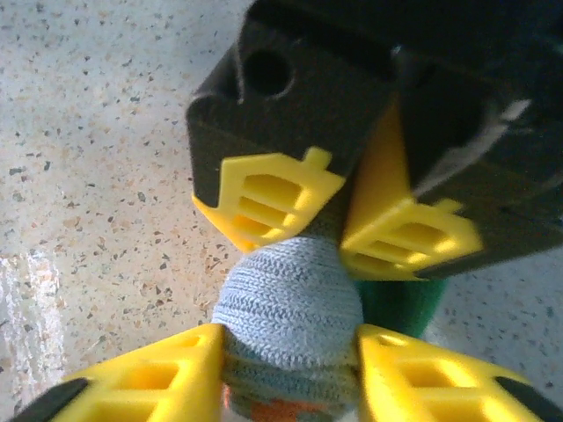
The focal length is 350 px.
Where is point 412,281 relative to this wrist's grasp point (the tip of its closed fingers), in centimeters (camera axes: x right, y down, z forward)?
(4.0, -1.3, 1.6)

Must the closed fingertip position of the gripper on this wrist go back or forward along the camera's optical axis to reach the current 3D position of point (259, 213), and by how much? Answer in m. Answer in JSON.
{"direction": "back", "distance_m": 0.017}

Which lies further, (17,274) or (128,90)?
(128,90)

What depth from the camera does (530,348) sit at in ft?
0.450

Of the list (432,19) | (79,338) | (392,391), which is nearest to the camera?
(432,19)

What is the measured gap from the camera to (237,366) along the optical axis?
8.4cm

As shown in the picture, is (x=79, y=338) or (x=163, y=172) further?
(x=163, y=172)

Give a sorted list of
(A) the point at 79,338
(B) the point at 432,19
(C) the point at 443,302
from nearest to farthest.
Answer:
(B) the point at 432,19 → (A) the point at 79,338 → (C) the point at 443,302

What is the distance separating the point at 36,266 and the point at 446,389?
12.9 cm

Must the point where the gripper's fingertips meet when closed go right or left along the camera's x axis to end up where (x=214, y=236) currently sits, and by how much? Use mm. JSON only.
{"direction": "left", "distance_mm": 28}

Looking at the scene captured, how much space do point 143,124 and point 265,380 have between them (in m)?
0.116

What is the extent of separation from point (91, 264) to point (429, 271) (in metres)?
0.111

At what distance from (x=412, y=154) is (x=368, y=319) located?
0.070 meters

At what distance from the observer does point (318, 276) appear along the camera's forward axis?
0.280 ft

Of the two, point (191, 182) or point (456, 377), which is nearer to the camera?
point (456, 377)

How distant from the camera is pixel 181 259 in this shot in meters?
0.128

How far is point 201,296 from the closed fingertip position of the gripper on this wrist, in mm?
44

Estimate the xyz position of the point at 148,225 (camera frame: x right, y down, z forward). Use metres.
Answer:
(-0.051, 0.004, 0.131)

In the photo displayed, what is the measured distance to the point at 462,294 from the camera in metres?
0.141

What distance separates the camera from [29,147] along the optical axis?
134 mm

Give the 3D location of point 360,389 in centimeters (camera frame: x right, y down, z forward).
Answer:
(1.9, 4.2, 8.2)

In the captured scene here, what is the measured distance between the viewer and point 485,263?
65 millimetres

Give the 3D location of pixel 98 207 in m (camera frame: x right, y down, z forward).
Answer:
(-0.070, -0.003, 0.130)

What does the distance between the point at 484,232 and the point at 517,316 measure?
0.379ft

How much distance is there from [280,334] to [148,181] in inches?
3.46

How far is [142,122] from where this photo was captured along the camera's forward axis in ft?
0.481

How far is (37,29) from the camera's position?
156 millimetres
